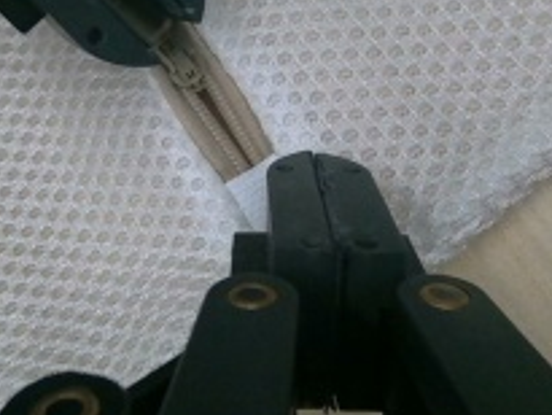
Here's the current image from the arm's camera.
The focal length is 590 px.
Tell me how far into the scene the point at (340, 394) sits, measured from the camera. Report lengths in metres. 0.076 m
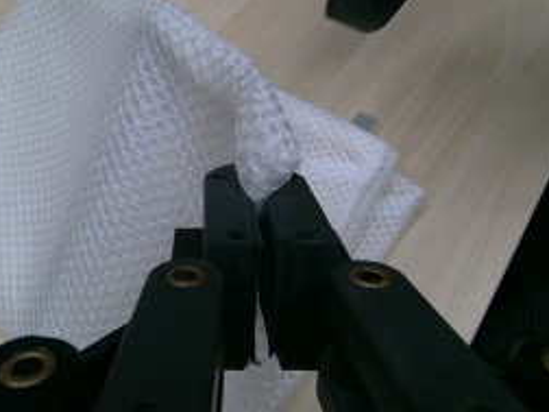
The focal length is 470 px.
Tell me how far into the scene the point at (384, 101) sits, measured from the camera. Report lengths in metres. 0.258 m
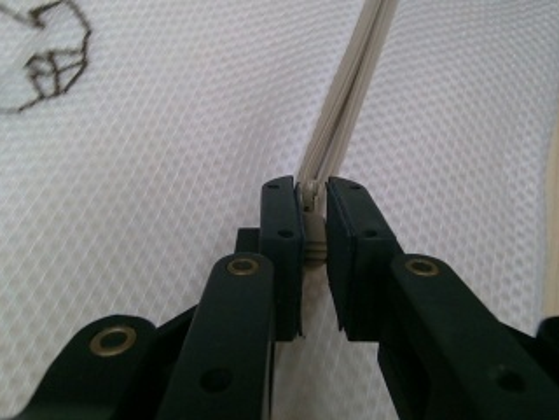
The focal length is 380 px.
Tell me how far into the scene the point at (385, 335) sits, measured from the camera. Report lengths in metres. 0.075 m
